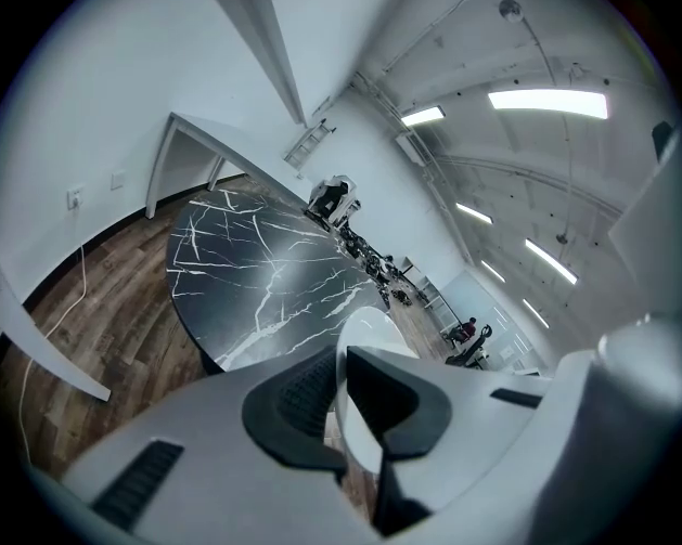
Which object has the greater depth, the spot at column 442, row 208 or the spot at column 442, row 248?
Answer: spot at column 442, row 248
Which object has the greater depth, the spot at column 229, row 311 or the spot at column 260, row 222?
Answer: spot at column 260, row 222
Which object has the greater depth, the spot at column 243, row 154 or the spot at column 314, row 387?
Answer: spot at column 243, row 154
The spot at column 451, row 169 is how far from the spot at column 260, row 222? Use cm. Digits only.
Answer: 556.7
